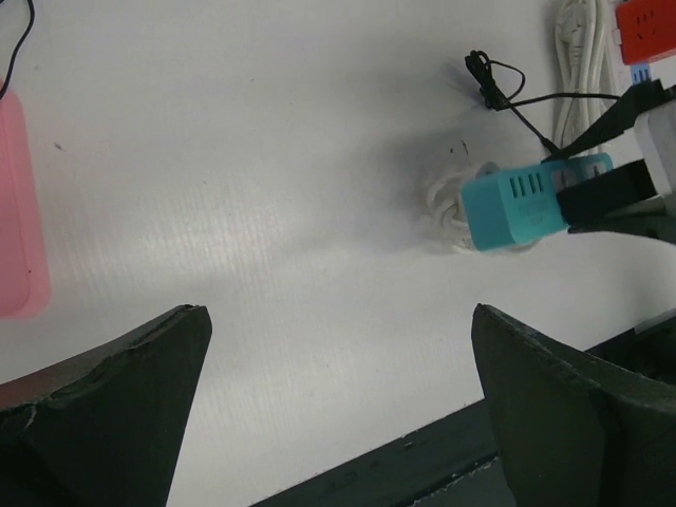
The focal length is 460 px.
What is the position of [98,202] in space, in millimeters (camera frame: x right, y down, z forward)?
(-172, -37, 322)

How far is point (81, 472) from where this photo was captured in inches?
3.19

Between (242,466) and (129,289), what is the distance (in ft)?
0.50

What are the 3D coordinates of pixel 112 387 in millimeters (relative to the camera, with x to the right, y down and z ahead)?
(-46, 27, 91)

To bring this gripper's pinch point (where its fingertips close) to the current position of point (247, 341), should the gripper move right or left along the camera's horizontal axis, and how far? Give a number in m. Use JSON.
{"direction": "left", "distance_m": 0.062}

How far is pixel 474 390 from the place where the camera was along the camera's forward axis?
419 millimetres

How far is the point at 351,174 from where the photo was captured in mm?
400

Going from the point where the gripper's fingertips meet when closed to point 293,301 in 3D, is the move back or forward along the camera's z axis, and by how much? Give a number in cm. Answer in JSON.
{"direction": "forward", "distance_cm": 21.7}

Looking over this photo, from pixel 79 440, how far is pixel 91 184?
286 mm

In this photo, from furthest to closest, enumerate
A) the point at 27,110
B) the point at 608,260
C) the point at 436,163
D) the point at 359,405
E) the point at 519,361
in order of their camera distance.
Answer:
the point at 608,260 → the point at 436,163 → the point at 359,405 → the point at 27,110 → the point at 519,361

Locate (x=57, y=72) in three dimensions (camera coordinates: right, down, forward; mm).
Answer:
(-196, -126, 314)

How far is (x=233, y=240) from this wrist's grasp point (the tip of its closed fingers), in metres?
0.22

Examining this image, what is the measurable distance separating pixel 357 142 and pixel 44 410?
0.36m

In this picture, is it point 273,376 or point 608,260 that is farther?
point 608,260

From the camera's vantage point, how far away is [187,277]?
0.34 m

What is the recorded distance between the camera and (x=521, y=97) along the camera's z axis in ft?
1.54

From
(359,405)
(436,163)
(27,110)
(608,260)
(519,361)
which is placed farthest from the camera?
(608,260)

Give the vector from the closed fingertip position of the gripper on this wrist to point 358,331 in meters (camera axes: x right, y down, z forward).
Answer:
(0.023, 0.048, 0.234)

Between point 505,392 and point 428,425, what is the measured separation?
315 millimetres

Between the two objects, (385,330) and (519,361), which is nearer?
(519,361)

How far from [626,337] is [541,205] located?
0.921ft

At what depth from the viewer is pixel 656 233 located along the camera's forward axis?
27.9cm

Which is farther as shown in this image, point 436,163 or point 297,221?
point 436,163

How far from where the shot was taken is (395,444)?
0.40 metres

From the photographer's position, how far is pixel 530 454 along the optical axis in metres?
0.10

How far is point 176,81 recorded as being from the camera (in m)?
0.35
